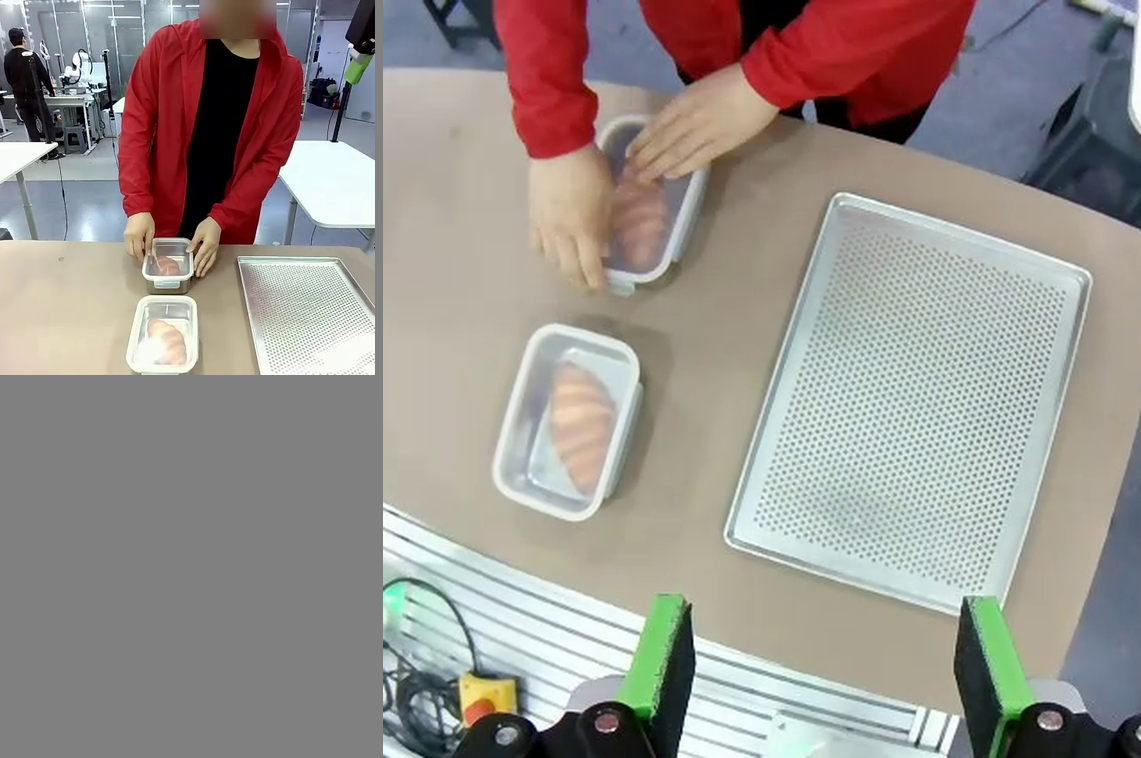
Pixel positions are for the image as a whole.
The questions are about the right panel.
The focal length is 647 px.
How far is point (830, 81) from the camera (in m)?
0.554
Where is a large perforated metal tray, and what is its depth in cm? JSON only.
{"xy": [915, 402], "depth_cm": 68.4}
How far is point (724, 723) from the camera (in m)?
0.810
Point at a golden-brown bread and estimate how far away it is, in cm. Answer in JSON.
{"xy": [578, 419], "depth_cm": 64.4}
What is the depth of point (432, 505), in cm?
69.2
